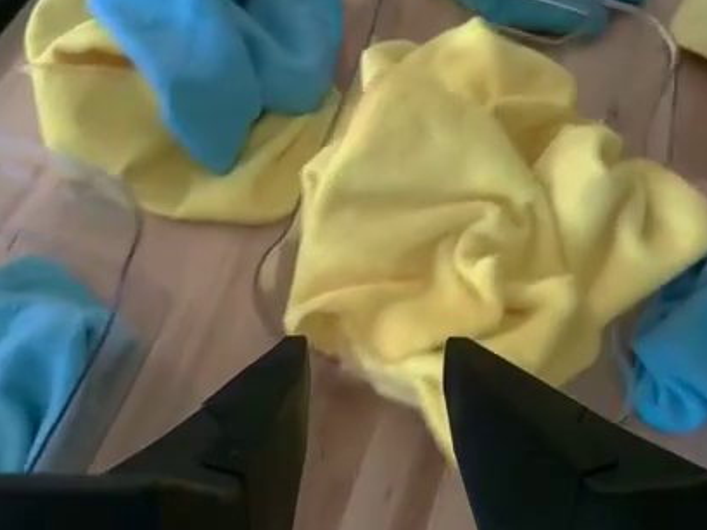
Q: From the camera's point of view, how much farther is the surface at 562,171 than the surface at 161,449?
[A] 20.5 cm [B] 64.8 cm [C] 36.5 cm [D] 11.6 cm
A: A
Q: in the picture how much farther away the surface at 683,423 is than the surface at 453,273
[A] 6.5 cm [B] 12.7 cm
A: A
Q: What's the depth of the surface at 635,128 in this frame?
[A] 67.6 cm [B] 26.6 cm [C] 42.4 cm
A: C
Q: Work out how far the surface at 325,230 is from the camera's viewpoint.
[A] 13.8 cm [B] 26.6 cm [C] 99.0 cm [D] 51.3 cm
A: B
